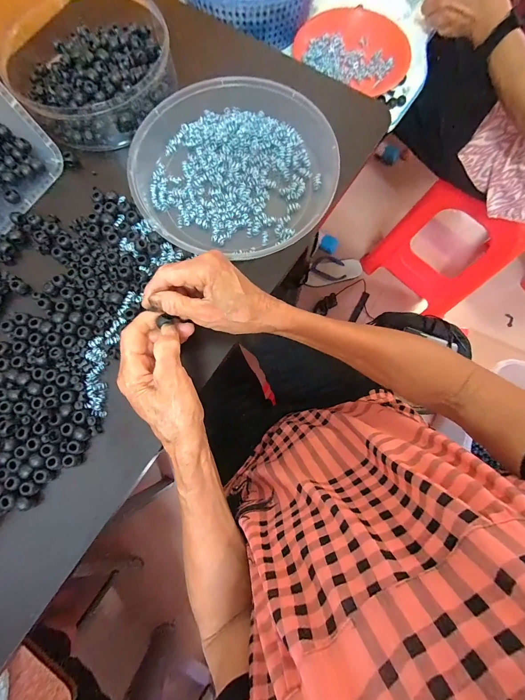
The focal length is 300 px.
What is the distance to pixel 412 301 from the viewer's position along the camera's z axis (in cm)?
111.4

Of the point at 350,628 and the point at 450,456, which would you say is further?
the point at 450,456

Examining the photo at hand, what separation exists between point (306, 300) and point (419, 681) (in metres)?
1.057

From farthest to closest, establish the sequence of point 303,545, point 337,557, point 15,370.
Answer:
point 15,370 > point 303,545 > point 337,557

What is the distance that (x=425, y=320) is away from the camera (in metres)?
0.765

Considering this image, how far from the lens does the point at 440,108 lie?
0.630m

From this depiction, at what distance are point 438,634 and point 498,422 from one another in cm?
18.6

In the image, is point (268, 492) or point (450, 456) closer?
point (450, 456)

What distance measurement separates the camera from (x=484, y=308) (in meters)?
1.192

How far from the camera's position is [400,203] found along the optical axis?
1.428m

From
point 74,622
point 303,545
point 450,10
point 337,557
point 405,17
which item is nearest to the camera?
point 337,557

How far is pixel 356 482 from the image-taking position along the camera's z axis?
28.3cm

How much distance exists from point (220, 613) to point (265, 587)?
0.110m

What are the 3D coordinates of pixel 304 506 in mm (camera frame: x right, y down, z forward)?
(39, 148, 285)

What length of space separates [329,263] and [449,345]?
56.4cm

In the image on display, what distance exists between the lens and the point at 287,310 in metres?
0.291

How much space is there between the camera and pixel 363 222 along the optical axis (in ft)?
4.044

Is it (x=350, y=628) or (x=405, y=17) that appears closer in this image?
(x=350, y=628)

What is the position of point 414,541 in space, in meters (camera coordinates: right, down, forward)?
(0.102, 0.128, 0.202)

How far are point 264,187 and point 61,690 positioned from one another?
77.1cm

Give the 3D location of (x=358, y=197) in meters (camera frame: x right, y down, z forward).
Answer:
(0.369, -0.584, 1.156)

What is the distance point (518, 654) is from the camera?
13.0 cm

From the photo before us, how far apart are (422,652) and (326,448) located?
8.07 inches
